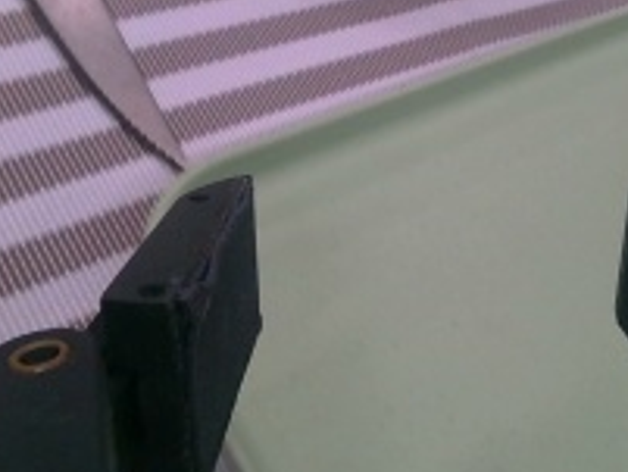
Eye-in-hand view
So how far away from us is the spot at (310, 257) in this picture, in mm? A rough figure will do.
Answer: 176
Is the spot at (429, 98) further back in the scene than the spot at (317, 432)?
Answer: Yes.
Which is the closer of the two, the spot at (285, 223) or the spot at (217, 264)?
Answer: spot at (217, 264)
Distance from the spot at (217, 264) to the spot at (376, 120), in mm? A rough figure will do.
Answer: 125
How far is it from the spot at (317, 432) over to the spot at (310, 257), in mm? A rough figure will do.
Answer: 45
how far away is the spot at (292, 267) from the camera in this shot
Answer in mm. A rough figure will do.
Answer: 174
